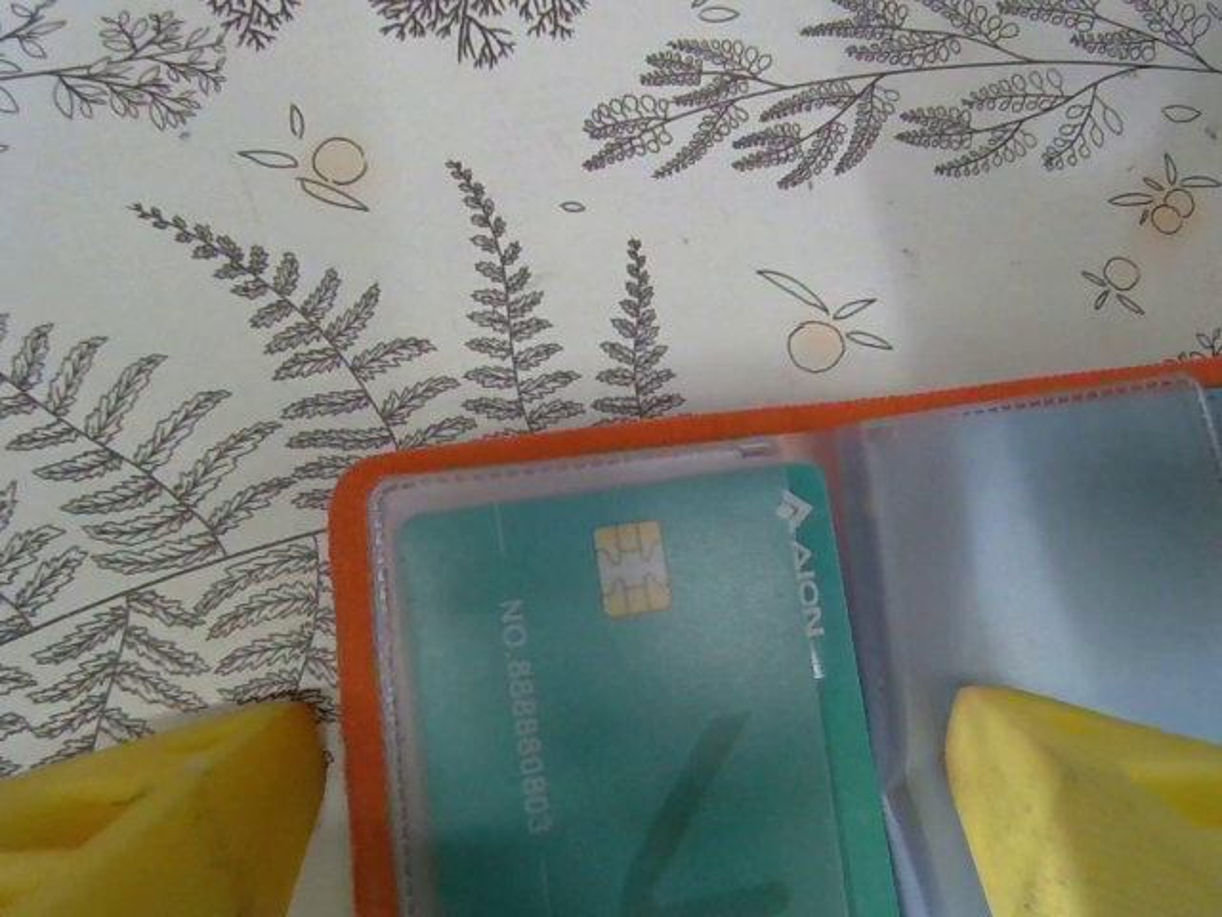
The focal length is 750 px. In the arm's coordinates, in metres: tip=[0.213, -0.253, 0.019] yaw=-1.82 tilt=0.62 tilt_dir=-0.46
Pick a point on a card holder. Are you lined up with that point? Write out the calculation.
Card holder: at (957, 417)
Going straight down, the gripper lands at: (631, 732)
Error right in the image ~ 0.044 m
Error up in the image ~ 0.040 m
Image right, in the arm's axes = (cos(yaw), sin(yaw)) = (cos(-1.82), sin(-1.82)) = (-0.247, -0.969)
Image up, in the arm's axes = (-sin(yaw), cos(yaw)) = (0.969, -0.247)
Move = error right * image right + error up * image up = 0.044 * (-0.247, -0.969) + 0.040 * (0.969, -0.247) = (0.028, -0.053) m
New position = tip + move = (0.213, -0.253) + (0.028, -0.053) = (0.241, -0.306) m
Distance to move = sqrt(0.028**2 + (-0.053)**2) = 0.060 m
Lined up (within 0.02 m)? 0.060 >= 0.02, so no
